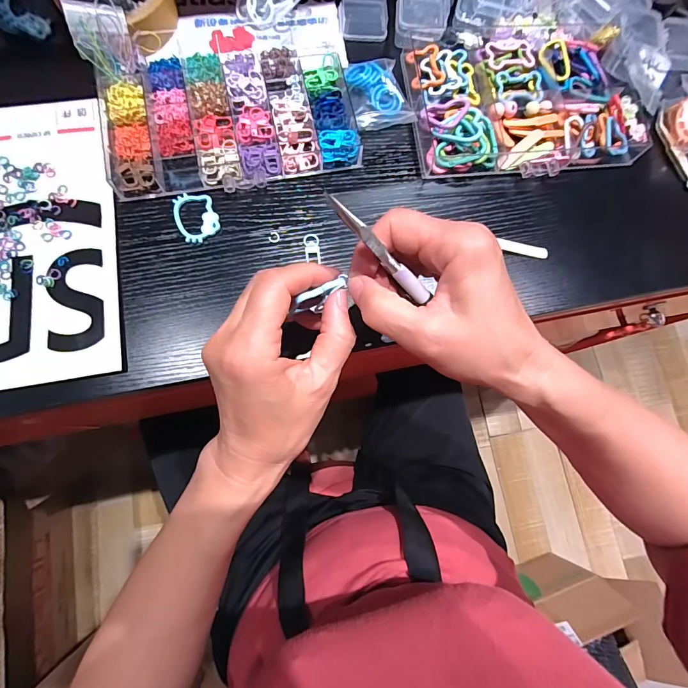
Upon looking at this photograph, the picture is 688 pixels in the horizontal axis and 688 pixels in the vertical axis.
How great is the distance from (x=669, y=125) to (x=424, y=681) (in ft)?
1.661

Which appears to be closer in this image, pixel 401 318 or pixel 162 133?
pixel 401 318

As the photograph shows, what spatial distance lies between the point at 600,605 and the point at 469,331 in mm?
904

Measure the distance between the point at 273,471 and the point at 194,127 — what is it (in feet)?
0.961

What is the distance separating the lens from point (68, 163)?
0.307 m

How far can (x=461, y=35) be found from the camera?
0.365 m

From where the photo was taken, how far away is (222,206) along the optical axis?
31.4cm

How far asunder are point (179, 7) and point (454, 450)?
596mm

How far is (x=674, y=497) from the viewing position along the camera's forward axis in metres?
0.236

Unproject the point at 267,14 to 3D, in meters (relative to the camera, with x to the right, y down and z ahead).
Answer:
(-0.072, -0.309, 0.347)

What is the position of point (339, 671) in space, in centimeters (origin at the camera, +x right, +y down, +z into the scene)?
(-0.3, 19.7, 22.3)

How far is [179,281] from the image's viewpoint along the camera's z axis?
11.67 inches

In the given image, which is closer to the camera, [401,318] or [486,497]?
[401,318]

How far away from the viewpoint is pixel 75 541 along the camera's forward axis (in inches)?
35.55

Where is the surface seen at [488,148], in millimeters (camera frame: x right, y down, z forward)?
(127, -172, 326)

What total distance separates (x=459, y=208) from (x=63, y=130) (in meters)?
0.345

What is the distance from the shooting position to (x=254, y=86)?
1.064ft

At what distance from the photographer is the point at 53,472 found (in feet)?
2.229

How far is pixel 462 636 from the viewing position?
225mm

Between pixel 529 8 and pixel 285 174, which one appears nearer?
pixel 285 174

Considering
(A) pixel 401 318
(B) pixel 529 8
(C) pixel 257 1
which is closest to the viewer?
(A) pixel 401 318

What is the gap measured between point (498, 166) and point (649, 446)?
0.256m

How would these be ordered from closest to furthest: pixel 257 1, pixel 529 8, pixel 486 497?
pixel 257 1
pixel 529 8
pixel 486 497
